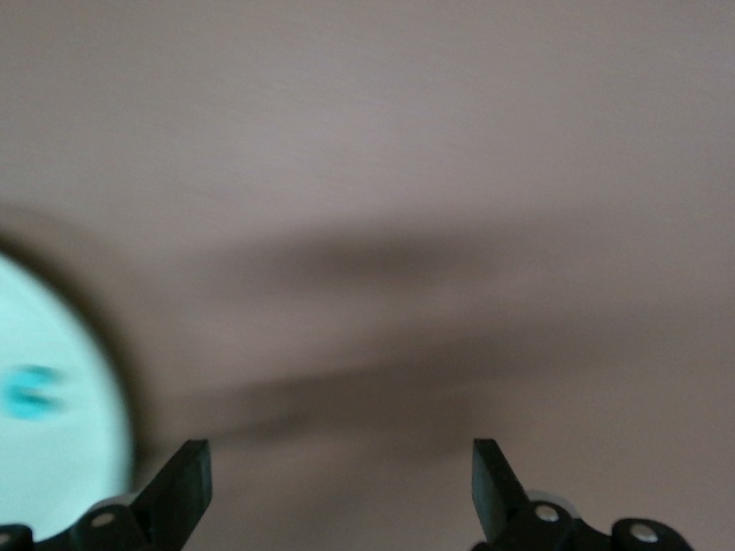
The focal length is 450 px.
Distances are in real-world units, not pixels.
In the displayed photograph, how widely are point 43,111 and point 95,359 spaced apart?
0.364 ft

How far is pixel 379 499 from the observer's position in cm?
23.4

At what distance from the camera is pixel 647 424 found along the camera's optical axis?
0.232 metres

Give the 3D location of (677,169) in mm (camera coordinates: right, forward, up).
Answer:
(144, 208, 53)

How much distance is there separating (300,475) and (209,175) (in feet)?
0.512

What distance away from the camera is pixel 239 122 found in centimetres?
19.7

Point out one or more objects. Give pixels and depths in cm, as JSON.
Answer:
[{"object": "green plate", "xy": [69, 379], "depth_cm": 20.8}]

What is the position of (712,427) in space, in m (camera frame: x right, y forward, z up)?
(0.181, 0.234, -0.078)

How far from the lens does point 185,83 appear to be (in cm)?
19.3

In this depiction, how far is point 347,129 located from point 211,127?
0.197ft

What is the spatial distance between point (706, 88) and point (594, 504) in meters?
0.216

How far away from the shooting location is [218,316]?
21.2 cm

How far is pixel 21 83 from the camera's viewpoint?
0.625 feet

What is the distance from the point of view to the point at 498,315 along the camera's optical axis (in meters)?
0.218

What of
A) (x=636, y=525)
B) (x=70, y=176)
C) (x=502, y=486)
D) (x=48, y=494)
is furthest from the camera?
(x=48, y=494)

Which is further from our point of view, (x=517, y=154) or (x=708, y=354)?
(x=708, y=354)

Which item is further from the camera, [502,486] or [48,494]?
[48,494]

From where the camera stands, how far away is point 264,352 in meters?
0.217
